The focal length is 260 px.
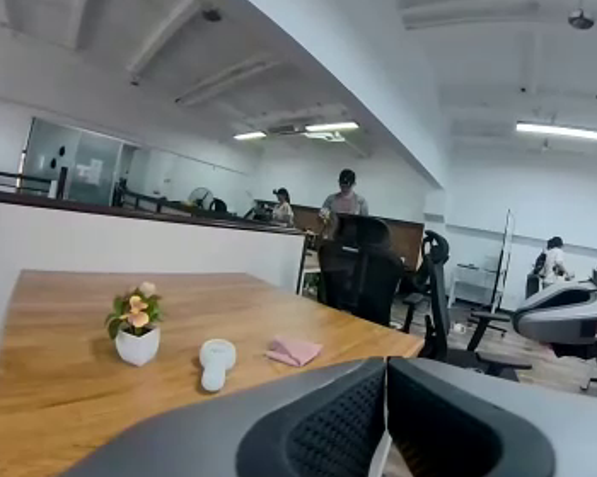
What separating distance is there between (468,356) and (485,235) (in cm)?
367.7

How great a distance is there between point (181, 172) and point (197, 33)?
3.525 m

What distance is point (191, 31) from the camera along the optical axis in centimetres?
340.8

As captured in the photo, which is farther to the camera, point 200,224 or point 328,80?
point 328,80

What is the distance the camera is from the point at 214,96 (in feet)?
18.089

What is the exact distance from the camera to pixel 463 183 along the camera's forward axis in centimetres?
393.6

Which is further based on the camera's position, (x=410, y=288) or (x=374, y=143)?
(x=374, y=143)

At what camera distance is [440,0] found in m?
1.771

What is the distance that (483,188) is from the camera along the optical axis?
145.21 inches

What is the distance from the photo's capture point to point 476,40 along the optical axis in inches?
76.94

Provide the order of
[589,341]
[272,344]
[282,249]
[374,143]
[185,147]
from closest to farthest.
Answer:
1. [589,341]
2. [272,344]
3. [282,249]
4. [374,143]
5. [185,147]

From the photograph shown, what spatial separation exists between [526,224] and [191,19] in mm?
6171

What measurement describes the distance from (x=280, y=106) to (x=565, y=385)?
6407mm

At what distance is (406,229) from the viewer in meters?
4.536

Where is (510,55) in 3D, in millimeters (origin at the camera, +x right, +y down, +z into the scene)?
(2280, -2193, 1893)

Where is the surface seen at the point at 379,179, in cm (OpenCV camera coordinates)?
(161.0, -121.8, 499.8)

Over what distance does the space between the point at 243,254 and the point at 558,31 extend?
350.3 centimetres

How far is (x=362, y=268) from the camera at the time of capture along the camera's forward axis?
1278 millimetres

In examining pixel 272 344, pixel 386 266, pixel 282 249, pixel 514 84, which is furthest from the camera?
pixel 514 84

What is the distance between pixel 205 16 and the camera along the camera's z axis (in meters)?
2.146

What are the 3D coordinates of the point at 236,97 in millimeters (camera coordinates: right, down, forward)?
(-1483, -3016, 5395)

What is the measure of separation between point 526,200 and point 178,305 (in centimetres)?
486.3

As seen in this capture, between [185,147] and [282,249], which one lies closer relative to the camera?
[282,249]
